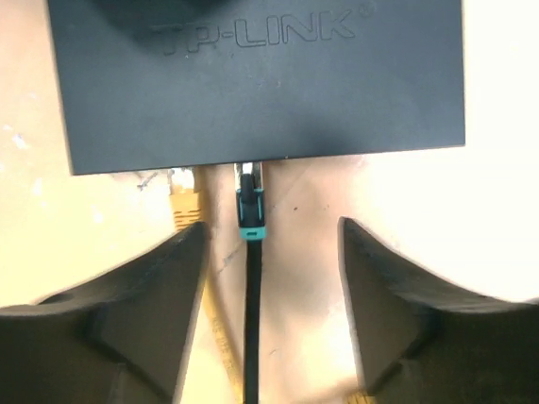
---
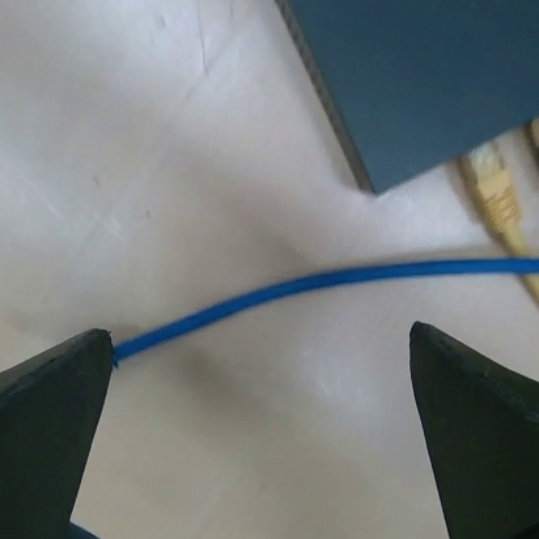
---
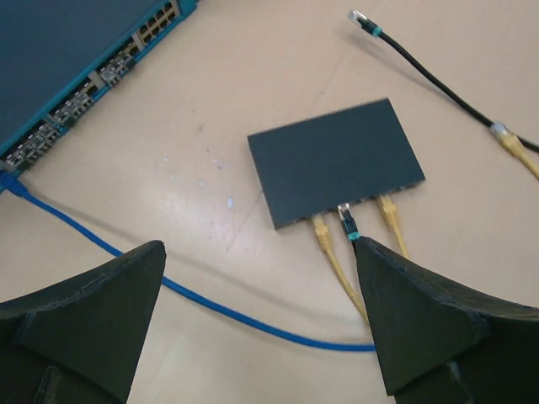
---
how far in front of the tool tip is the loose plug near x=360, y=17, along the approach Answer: Looks like 326 mm.
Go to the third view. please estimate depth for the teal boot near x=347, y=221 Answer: That's 322 mm.
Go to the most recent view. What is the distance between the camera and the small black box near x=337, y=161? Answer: The depth is 332 mm.
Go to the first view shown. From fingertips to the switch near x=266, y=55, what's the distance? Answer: That's about 66 mm.
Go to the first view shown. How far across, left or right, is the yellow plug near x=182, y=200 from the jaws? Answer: 39 mm to the left or so.
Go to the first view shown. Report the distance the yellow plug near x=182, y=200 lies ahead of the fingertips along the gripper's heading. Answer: Approximately 15 mm.
